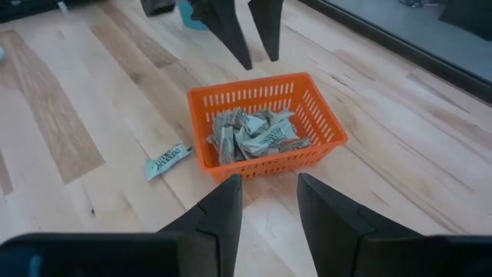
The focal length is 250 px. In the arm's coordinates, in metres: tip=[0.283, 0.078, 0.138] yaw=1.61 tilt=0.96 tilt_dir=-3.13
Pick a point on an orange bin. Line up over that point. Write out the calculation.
Orange bin: at (289, 91)
Where the gripper would land: (250, 254)
Offset right in the image ≈ 0.051 m
Offset up in the image ≈ 0.193 m
Image right, in the arm's axes = (cos(yaw), sin(yaw)) = (cos(1.61), sin(1.61)) = (-0.039, 0.999)
Image up, in the arm's axes = (-sin(yaw), cos(yaw)) = (-0.999, -0.039)
Move = offset right × image right + offset up × image up = 0.051 × (-0.039, 0.999) + 0.193 × (-0.999, -0.039) = (-0.195, 0.043) m
New position = tip + move = (0.283, 0.078) + (-0.195, 0.043) = (0.088, 0.121) m
Length of the move = √((-0.195)² + 0.043²) = 0.200 m
Lined up before moving (within 0.02 m)? 0.200 ≥ 0.02, so no
